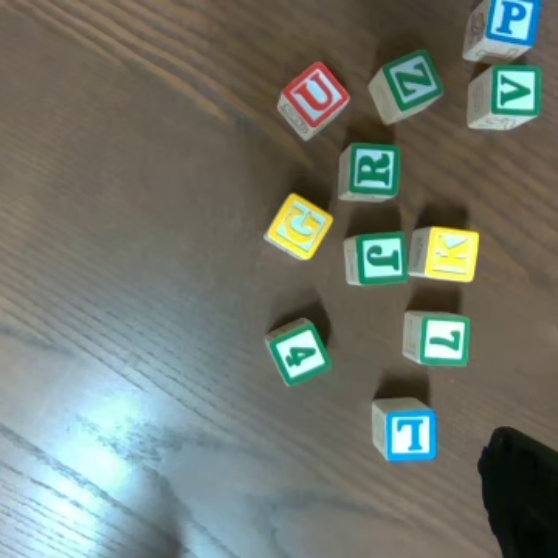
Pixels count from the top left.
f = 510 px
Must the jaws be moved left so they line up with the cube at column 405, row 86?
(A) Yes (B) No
(B)
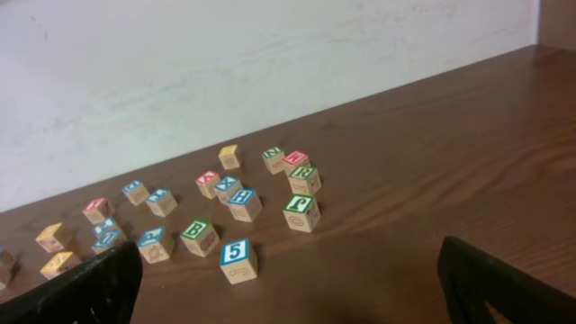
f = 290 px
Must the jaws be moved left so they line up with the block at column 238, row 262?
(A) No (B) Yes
(B)
